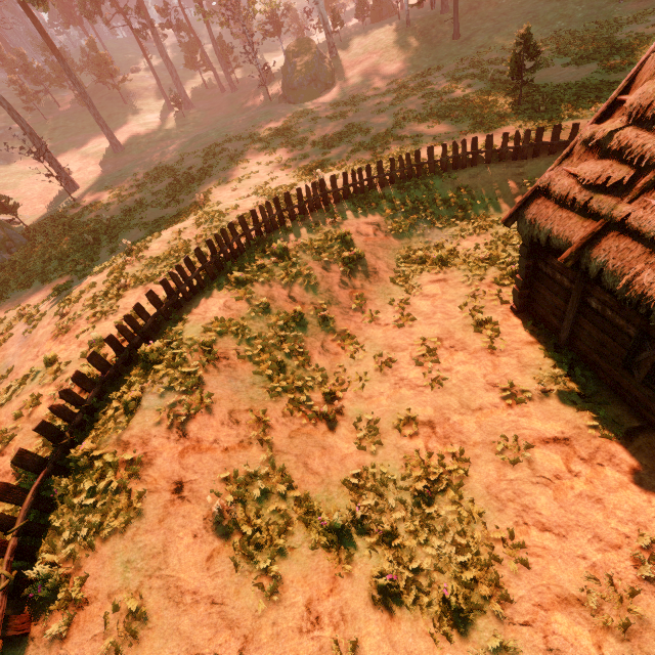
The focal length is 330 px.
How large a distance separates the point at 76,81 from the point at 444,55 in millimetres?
38891

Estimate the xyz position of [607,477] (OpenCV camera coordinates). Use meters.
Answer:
(5.86, 3.14, 6.86)

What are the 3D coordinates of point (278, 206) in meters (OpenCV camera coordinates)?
(-2.12, -5.29, 14.29)

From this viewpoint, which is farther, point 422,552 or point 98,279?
point 98,279

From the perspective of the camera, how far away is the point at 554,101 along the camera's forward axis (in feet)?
58.1

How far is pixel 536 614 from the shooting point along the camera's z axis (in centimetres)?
579

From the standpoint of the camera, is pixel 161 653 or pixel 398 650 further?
pixel 398 650

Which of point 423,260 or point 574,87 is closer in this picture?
point 423,260

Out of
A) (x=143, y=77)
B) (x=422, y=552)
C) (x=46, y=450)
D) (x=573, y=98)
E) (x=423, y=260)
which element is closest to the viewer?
(x=422, y=552)

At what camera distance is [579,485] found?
6.89 meters

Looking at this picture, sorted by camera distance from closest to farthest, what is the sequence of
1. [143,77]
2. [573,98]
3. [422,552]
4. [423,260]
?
[422,552] → [423,260] → [573,98] → [143,77]

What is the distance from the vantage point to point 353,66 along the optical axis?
3700 centimetres

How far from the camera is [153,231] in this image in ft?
66.5

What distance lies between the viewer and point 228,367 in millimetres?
9383

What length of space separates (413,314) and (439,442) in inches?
187

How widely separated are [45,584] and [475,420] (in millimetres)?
9426

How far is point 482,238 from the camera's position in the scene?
13539 millimetres

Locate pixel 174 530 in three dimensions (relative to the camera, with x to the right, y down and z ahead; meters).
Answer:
(-2.89, 3.84, 6.18)

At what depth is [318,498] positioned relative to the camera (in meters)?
7.67

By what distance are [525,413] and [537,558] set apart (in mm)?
3108

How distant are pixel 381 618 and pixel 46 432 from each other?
763 centimetres

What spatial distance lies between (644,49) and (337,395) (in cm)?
2685

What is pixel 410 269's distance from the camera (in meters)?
13.5
